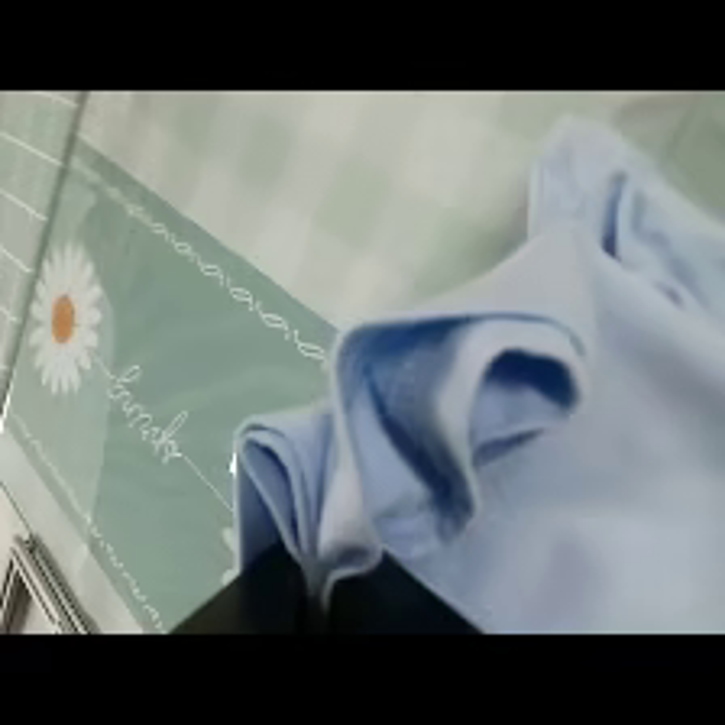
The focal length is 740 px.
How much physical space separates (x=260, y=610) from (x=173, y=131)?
1.520ft

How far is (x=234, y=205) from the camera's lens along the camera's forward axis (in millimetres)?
473

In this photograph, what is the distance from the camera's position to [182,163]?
0.520 m

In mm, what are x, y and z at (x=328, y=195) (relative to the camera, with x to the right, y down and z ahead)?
(8, -114, 407)

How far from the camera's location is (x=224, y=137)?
482 mm

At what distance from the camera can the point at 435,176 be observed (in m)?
0.351

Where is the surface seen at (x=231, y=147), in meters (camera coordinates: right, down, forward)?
(-0.054, -0.164, 0.477)

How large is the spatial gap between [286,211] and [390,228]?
8.6cm

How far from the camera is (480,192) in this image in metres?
0.330

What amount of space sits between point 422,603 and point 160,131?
1.592ft

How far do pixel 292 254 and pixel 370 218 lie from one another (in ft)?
0.207

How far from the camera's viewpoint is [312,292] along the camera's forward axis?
41.4cm

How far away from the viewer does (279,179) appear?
0.439 meters

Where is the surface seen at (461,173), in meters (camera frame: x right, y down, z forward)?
(0.067, -0.105, 0.339)

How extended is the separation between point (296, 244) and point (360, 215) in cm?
5.2

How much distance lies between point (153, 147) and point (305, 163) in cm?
17.9

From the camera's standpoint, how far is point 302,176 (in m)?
0.424

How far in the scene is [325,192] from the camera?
40.9 centimetres
